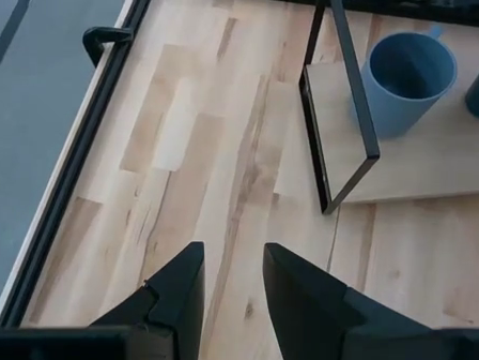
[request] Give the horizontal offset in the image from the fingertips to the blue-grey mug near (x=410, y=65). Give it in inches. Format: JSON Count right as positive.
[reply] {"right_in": 8.9}
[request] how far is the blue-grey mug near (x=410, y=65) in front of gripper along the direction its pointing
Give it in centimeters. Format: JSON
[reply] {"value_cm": 32.3}
